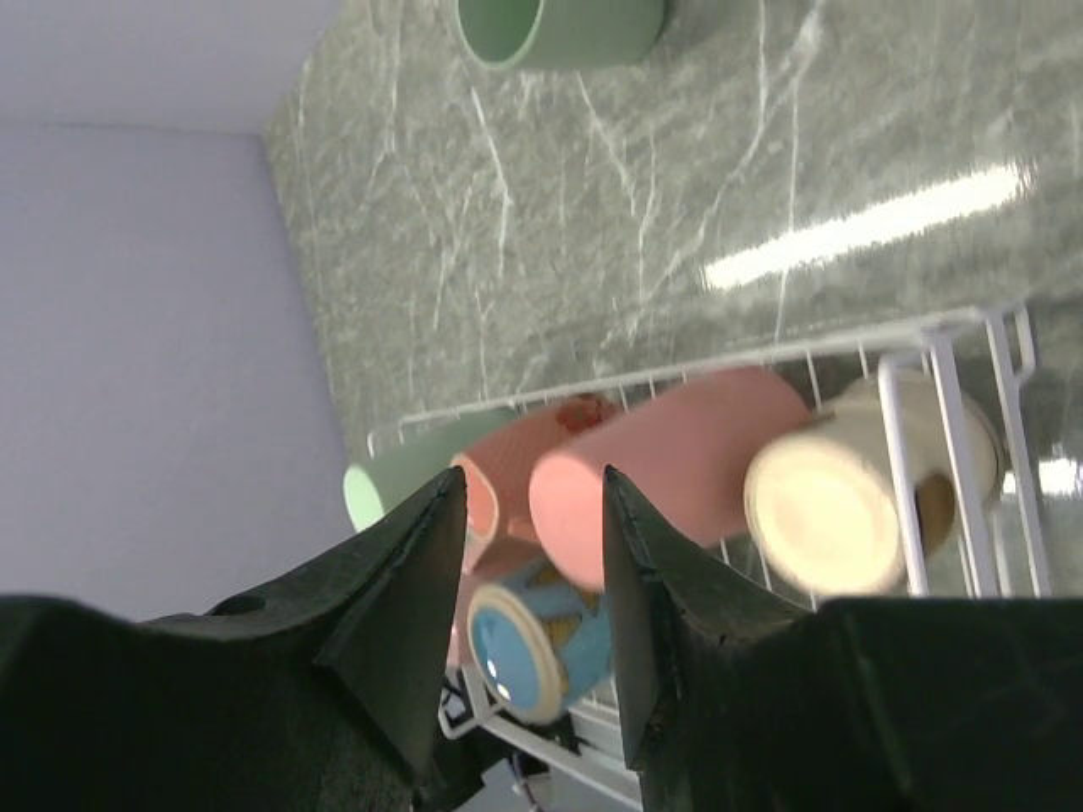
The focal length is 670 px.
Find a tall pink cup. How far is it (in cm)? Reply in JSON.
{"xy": [686, 447], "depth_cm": 28.1}
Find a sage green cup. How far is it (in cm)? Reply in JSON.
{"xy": [532, 34], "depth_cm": 33.0}
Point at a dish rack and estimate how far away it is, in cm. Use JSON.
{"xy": [818, 364], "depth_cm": 36.9}
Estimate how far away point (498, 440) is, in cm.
39.3
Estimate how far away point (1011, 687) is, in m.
0.031
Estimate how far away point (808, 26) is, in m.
0.331
